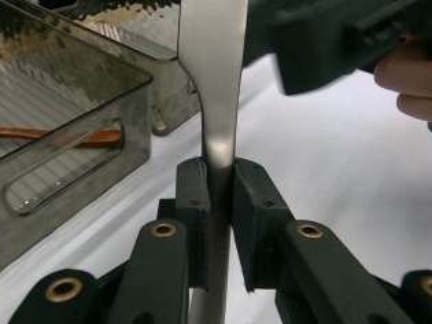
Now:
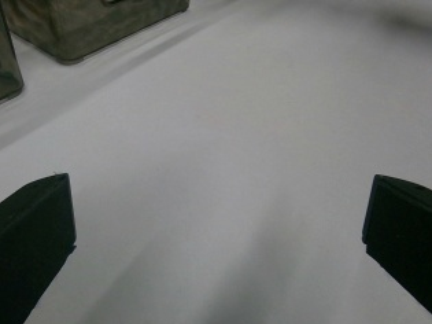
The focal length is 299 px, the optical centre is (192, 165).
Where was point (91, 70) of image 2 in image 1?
[7, 288]
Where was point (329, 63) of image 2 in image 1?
hidden
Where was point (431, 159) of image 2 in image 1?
out of view
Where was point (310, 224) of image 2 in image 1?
out of view
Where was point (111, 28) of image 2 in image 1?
[39, 226]
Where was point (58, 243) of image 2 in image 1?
on the gripper
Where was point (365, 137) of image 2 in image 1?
out of view
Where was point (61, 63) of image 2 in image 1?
out of view
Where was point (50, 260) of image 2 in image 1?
on the gripper
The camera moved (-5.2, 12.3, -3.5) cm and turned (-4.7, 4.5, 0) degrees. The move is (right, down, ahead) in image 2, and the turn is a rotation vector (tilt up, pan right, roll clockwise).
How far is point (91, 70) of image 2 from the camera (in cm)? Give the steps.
Match in image 1: (7, 288)
Lens distortion: small
Without the rotation = (7, 288) rotated by (4.7, -4.5, 0) degrees = (-21, 266)
Disparity in y = 266 − 70 = 196 px
Pixels from centre = 266 − 165 = 101 px
Depth = (focal length × move down − pixels from centre × move ahead) ÷ disparity = (299 × 12.3 − 101 × (-3.5)) ÷ 196 = (3677.7 − (-353.5)) ÷ 196 = 4031.2 ÷ 196 = 20.6 cm
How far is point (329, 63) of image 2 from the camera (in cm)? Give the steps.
Match in image 1: hidden, so can't triangulate
Depth by eye ≈ 26.3 cm
